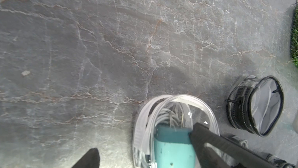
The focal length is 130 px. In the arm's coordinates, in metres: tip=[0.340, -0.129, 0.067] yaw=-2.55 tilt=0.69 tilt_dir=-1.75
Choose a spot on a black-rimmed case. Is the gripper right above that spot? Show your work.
Black-rimmed case: at (259, 105)
Going straight down, the gripper lands at: (122, 132)
Gap right in the image ≈ 0.203 m
Gap up in the image ≈ 0.014 m
Image right, in the arm's axes = (cos(yaw), sin(yaw)) = (cos(-2.55), sin(-2.55)) = (-0.830, -0.558)
Image up, in the arm's axes = (-sin(yaw), cos(yaw)) = (0.558, -0.830)
Move = gap right × image right + gap up × image up = 0.203 × (-0.830, -0.558) + 0.014 × (0.558, -0.830) = (-0.161, -0.125) m
Goal = tip + move = (0.340, -0.129) + (-0.161, -0.125) = (0.179, -0.254) m
Length of the move = √((-0.161)² + (-0.125)²) = 0.204 m
Lined up (within 0.02 m)? 0.204 ≥ 0.02, so no
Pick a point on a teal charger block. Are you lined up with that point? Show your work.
Teal charger block: at (173, 156)
Going straight down, the gripper lands at: (122, 132)
Gap right in the image ≈ 0.035 m
Gap up in the image ≈ -0.016 m
Image right, in the arm's axes = (cos(yaw), sin(yaw)) = (cos(-2.55), sin(-2.55)) = (-0.830, -0.558)
Image up, in the arm's axes = (-sin(yaw), cos(yaw)) = (0.558, -0.830)
Move = gap right × image right + gap up × image up = 0.035 × (-0.830, -0.558) + (-0.016) × (0.558, -0.830) = (-0.038, -0.006) m
Goal = tip + move = (0.340, -0.129) + (-0.038, -0.006) = (0.302, -0.135) m
Length of the move = √((-0.038)² + (-0.006)²) = 0.038 m
Lined up (within 0.02 m)? 0.038 ≥ 0.02, so no
